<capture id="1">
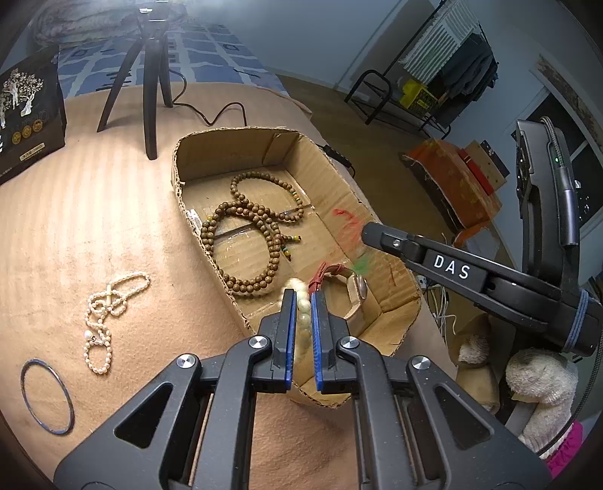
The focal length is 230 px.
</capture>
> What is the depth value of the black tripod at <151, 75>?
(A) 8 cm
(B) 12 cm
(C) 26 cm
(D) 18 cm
(D) 18 cm
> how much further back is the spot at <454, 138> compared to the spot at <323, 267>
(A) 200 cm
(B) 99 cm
(A) 200 cm
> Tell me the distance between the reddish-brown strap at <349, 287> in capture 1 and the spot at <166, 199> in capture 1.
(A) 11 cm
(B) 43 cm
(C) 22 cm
(C) 22 cm
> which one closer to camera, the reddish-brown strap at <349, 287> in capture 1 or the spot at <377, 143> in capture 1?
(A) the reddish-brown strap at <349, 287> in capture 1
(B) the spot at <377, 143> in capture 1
(A) the reddish-brown strap at <349, 287> in capture 1
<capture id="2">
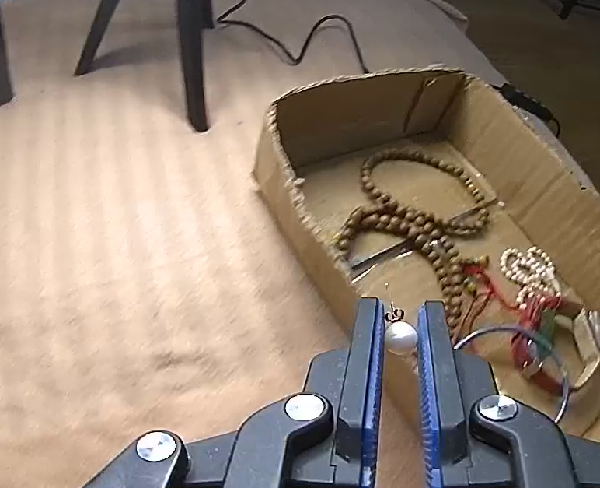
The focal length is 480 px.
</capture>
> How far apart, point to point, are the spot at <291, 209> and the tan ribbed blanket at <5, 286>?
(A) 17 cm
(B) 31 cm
(A) 17 cm
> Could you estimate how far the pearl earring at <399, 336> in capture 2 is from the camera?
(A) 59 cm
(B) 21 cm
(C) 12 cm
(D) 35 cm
(C) 12 cm
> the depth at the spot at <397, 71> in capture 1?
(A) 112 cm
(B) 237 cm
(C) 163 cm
(C) 163 cm
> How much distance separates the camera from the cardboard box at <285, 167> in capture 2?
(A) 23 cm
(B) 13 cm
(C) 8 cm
(A) 23 cm
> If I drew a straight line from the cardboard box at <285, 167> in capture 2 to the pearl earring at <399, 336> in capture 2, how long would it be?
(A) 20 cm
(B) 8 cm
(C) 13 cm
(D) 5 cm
(C) 13 cm
